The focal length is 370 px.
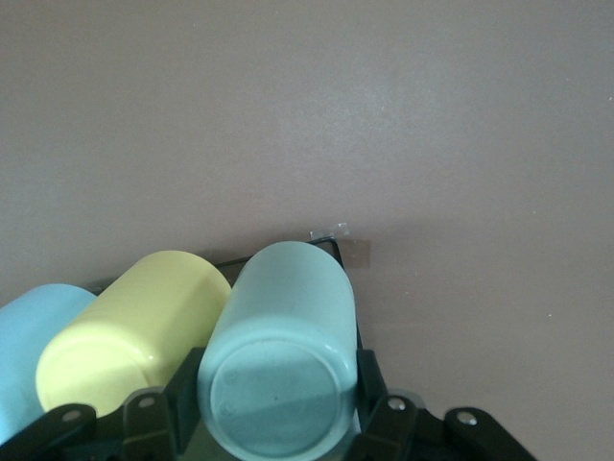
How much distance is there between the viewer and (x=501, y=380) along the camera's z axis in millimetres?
313

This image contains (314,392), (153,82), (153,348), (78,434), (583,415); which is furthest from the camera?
(583,415)

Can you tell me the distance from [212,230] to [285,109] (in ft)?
0.37

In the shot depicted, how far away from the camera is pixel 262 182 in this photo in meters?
0.29

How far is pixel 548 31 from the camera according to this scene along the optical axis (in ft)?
0.91

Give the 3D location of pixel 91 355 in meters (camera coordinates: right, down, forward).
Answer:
(-0.086, 0.049, 0.145)

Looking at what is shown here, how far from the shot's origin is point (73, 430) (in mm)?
99

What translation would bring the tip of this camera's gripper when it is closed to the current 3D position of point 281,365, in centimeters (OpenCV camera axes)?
(0.1, -1.5, -3.9)

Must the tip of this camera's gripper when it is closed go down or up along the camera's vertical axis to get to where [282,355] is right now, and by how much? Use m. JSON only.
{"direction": "up", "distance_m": 0.018}

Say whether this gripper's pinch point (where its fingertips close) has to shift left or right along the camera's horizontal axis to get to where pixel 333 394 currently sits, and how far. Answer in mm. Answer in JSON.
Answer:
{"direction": "right", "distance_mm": 19}

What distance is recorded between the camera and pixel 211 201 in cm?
29.8

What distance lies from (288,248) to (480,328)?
0.661 ft

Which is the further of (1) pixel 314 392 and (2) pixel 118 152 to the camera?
(2) pixel 118 152

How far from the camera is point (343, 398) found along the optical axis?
0.13 metres

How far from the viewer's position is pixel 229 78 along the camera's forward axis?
28.5cm

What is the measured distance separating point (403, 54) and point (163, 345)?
10.18 inches

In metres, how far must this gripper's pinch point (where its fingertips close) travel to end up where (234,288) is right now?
0.04

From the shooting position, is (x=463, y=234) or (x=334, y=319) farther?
(x=463, y=234)

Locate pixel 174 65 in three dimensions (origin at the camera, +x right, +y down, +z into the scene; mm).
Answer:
(-105, -128, 285)

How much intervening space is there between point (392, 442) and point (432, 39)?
282 millimetres

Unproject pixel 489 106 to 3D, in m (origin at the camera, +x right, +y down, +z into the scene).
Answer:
(0.139, -0.097, 0.285)

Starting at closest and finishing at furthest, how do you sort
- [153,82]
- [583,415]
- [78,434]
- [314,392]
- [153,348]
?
[78,434] < [314,392] < [153,348] < [153,82] < [583,415]

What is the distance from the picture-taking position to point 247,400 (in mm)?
126

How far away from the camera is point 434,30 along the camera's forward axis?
27.8cm

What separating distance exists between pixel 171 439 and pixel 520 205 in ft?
0.97

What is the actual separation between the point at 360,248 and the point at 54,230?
25.2cm

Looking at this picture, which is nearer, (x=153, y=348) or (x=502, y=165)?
(x=153, y=348)
